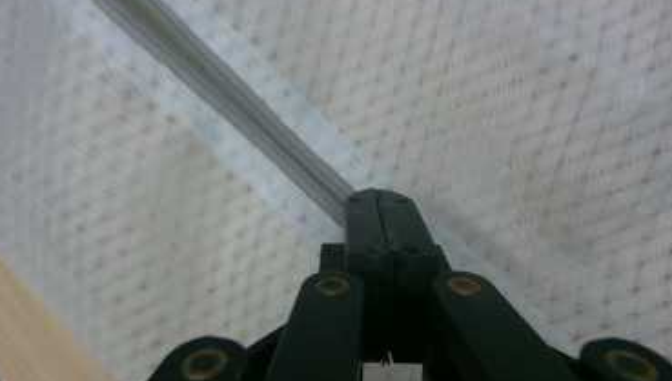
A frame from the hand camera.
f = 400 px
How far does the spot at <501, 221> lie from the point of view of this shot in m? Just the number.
0.113
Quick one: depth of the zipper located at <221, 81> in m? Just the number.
0.135
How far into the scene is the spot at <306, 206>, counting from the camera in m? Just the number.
0.118
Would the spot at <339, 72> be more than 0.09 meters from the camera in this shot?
Yes.
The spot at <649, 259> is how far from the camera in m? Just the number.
0.102
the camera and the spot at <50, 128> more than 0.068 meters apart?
Yes.
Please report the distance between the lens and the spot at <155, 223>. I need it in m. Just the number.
0.132
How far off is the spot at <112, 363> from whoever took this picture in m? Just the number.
0.126
